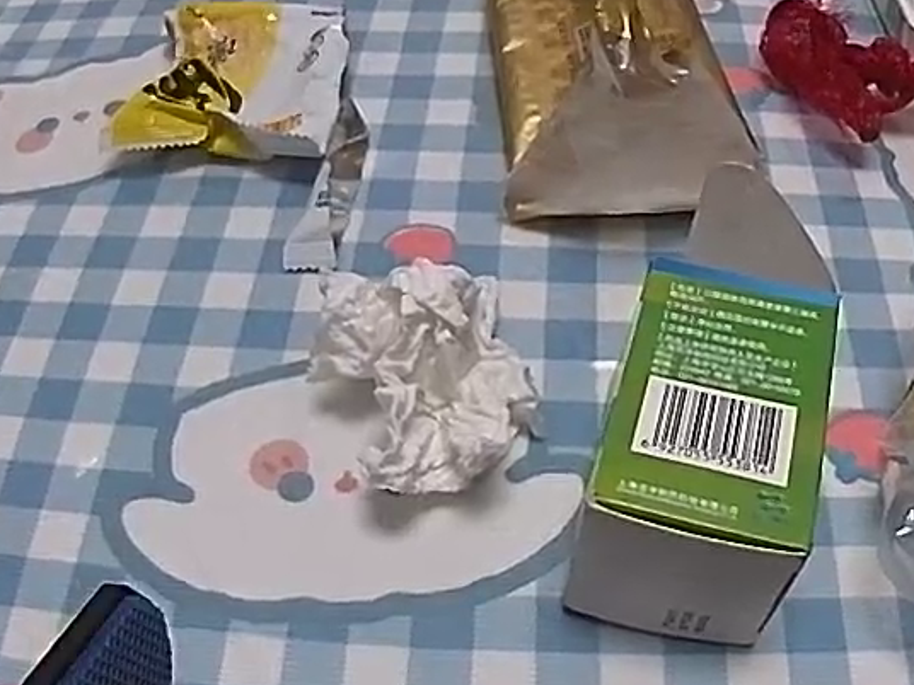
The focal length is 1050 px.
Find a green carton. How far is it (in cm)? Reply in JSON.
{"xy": [710, 437], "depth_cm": 21.9}
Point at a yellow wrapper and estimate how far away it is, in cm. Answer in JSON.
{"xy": [229, 79], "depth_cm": 36.7}
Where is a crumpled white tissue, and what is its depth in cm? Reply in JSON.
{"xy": [425, 377], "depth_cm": 26.2}
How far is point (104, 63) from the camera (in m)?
0.381
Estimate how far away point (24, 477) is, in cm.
25.6
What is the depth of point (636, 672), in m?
0.233
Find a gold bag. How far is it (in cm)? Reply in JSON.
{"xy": [602, 70], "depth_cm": 28.7}
